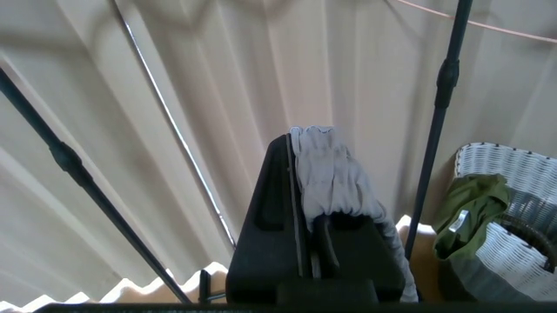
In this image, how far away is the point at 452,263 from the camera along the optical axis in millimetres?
880

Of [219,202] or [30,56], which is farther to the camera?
[219,202]

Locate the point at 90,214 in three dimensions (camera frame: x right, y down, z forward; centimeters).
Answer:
(-57.3, 18.5, 88.6)

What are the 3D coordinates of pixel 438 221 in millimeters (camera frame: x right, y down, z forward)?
(444, 181, 776)

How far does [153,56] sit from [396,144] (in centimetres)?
72.5

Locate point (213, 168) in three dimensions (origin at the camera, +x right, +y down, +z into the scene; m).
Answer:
(-0.173, 0.037, 0.809)

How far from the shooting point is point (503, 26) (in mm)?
675

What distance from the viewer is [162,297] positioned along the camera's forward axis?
1.193 m

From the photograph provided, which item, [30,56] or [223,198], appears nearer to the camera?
[30,56]

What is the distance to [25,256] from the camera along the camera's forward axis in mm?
989

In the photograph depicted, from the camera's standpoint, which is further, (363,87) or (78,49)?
(363,87)

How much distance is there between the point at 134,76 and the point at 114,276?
97.6 centimetres

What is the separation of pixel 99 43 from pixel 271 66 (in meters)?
0.372

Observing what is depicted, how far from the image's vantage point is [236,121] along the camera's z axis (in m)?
0.761

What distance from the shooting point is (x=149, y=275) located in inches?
46.88

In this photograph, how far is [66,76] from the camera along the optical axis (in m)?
0.606

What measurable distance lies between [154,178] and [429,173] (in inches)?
30.19

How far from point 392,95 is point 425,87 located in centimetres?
8.4

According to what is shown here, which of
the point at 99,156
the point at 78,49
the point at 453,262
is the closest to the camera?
the point at 78,49

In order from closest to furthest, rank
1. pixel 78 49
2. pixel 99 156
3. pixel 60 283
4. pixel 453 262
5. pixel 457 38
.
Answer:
pixel 457 38 → pixel 78 49 → pixel 99 156 → pixel 453 262 → pixel 60 283

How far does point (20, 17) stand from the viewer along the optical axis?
0.528m

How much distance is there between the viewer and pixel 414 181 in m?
1.014

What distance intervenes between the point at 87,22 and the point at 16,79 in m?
0.176
